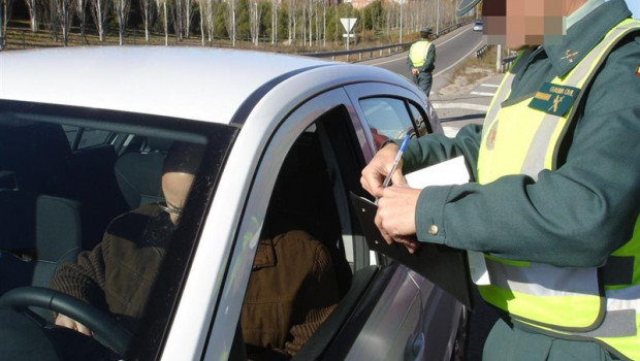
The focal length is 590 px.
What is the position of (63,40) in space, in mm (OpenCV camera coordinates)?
(-13900, -7579, 32062)

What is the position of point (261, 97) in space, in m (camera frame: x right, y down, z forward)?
(-0.15, -0.22, 1.54)

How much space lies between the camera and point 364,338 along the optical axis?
1778 mm

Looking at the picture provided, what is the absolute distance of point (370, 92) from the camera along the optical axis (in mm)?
2340

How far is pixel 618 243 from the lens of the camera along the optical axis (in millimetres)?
1210

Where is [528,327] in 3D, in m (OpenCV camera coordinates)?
(0.55, 0.39, 1.56)

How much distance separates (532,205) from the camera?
121 cm

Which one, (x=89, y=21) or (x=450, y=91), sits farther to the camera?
(x=89, y=21)

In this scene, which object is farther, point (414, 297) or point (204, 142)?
point (414, 297)

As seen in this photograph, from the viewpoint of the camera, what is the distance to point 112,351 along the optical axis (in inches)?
52.5

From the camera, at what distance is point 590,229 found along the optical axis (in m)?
1.16

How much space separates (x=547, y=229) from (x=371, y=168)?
568 millimetres

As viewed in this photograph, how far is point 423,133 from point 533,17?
178 centimetres

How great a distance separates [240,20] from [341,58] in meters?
26.4

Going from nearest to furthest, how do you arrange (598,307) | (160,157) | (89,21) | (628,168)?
(628,168) → (598,307) → (160,157) → (89,21)

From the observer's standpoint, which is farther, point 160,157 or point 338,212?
point 338,212

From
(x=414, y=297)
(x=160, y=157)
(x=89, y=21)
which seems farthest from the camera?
(x=89, y=21)

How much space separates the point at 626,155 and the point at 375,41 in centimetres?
6323

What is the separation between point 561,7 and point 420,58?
35.9 feet

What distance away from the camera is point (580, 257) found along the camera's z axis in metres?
1.21

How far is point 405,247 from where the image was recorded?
1510 millimetres

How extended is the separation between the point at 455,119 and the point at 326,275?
1090 centimetres

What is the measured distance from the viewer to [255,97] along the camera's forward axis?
1536mm
